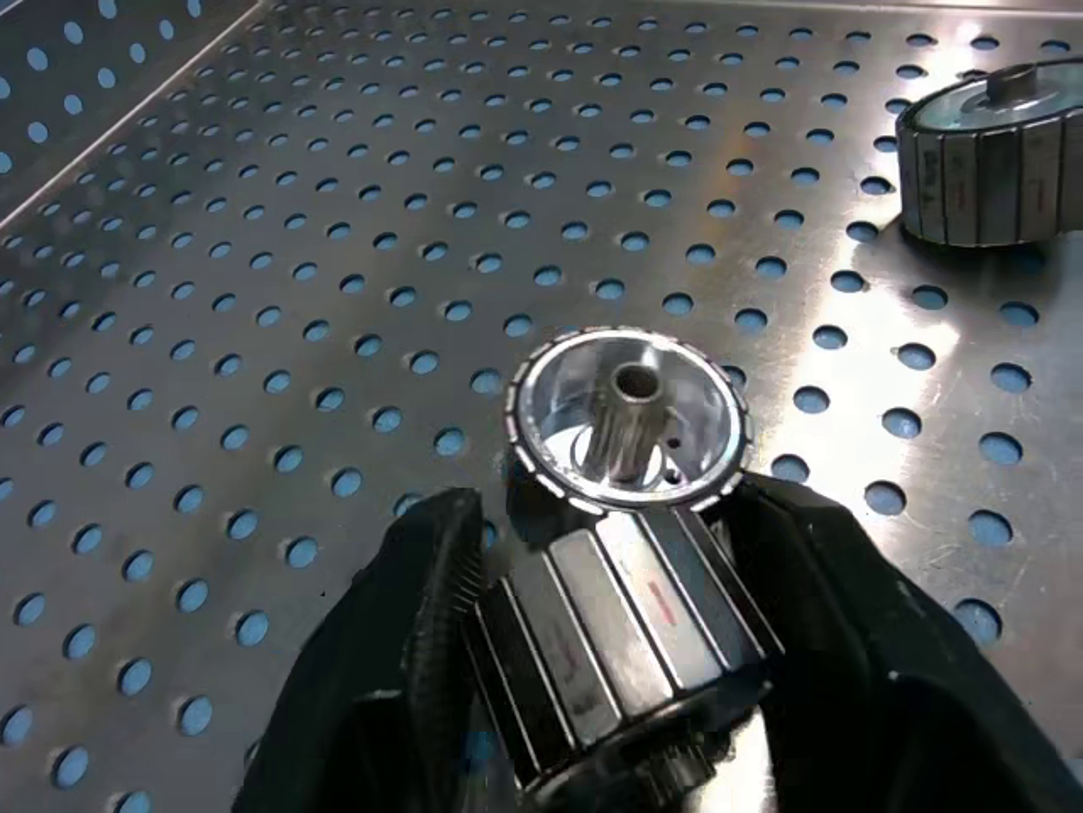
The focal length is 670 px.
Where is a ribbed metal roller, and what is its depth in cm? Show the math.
Pixel: (990, 148)
Opposite edges: (989, 75), (989, 244)
Size in the image = 244 - 75 = 169 px
Actual size ~ 3.3 cm
Depth = focal length * actual size / size in the image = 670 * 3.3 / 169 = 13.1 cm
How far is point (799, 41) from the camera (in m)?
0.183
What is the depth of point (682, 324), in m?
0.133
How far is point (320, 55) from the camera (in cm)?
22.0
